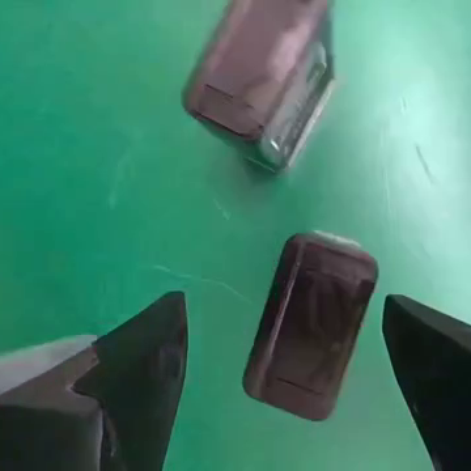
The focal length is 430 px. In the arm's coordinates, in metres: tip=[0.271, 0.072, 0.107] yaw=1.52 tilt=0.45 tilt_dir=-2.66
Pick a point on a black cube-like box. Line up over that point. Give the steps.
Black cube-like box: pixel (312, 321)
Going straight down, the gripper lands at: (301, 299)
Offset right in the image ≈ 0.002 m
Offset up in the image ≈ -0.006 m
Image right, in the arm's axes = (cos(yaw), sin(yaw)) = (cos(1.52), sin(1.52)) = (0.051, 0.999)
Image up, in the arm's axes = (-sin(yaw), cos(yaw)) = (-0.999, 0.051)
Move = offset right × image right + offset up × image up = 0.002 × (0.051, 0.999) + (-0.006) × (-0.999, 0.051) = (0.006, 0.002) m
New position = tip + move = (0.271, 0.072) + (0.006, 0.002) = (0.277, 0.074) m
Distance to move = √(0.006² + 0.002²) = 0.006 m
Lined up to begin with (within 0.02 m)? 0.006 < 0.02, so yes
